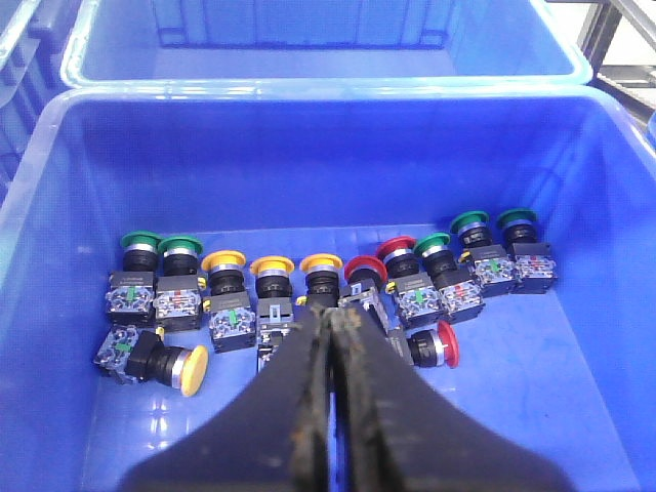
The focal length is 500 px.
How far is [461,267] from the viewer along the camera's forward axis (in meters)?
0.456

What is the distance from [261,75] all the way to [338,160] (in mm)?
279

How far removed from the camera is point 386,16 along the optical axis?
676mm

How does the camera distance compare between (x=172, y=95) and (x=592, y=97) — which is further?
(x=592, y=97)

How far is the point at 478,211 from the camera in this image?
47.6 centimetres

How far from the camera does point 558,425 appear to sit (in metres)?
0.392

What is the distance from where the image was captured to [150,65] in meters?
0.613

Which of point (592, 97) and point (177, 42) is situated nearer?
point (592, 97)

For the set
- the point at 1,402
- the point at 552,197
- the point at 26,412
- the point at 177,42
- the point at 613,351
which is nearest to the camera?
the point at 1,402

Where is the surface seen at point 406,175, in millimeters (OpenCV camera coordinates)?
(69, -42, 448)

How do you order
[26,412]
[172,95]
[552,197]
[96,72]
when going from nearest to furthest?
[26,412] < [172,95] < [96,72] < [552,197]

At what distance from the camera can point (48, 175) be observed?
0.320 metres

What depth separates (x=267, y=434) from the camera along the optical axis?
6.5 centimetres

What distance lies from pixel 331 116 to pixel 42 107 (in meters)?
0.256

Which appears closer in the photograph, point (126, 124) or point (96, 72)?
point (126, 124)

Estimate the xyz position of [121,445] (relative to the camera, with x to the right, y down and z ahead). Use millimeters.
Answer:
(-148, 159, 362)

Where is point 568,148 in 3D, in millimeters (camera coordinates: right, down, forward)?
(205, -64, 433)

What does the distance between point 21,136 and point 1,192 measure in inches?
2.41

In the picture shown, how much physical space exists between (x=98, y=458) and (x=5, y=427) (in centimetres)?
11.6

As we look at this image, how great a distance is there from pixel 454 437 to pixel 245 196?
1.292ft

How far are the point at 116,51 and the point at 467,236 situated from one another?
37.4 centimetres

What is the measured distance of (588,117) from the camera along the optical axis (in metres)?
0.407

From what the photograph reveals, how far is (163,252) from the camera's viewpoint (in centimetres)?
44.2
